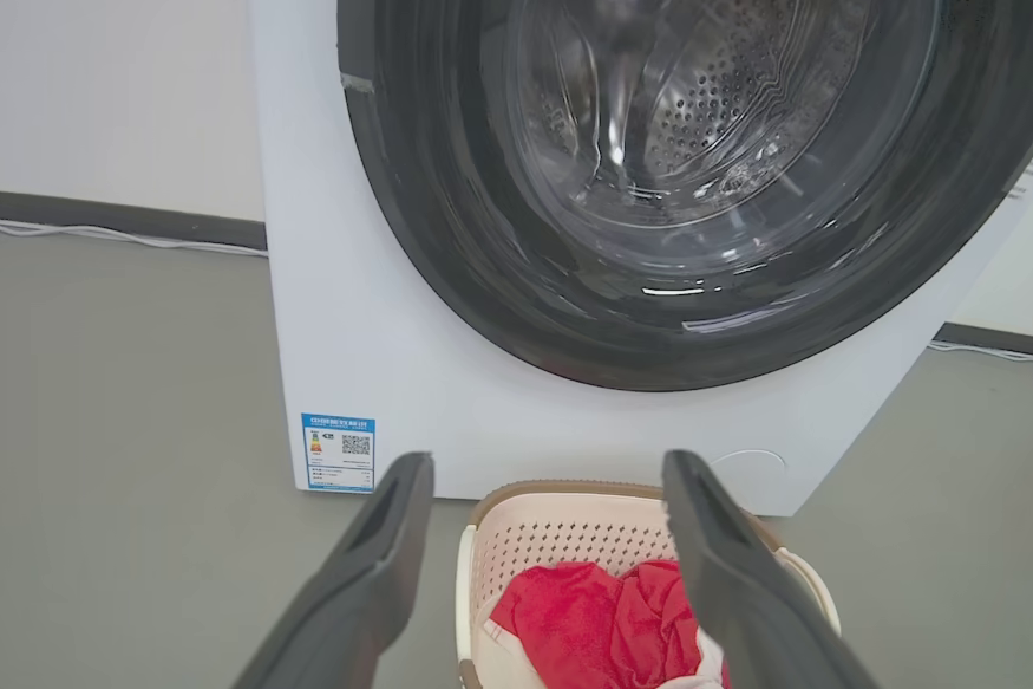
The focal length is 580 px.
> Any idea how wide the printed label seen at (337,437) is?
71 millimeters
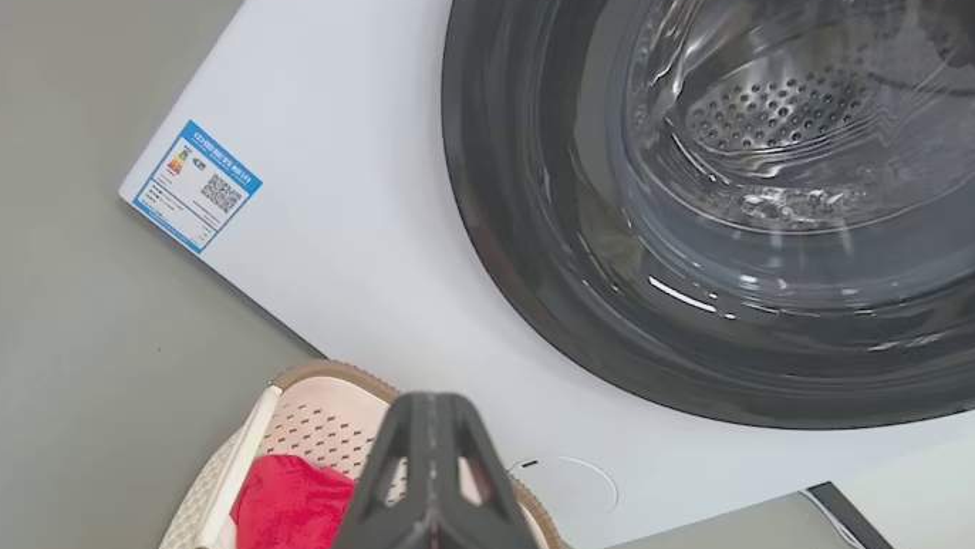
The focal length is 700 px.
> Any idea how wide the blue-bordered label is?
71 millimeters
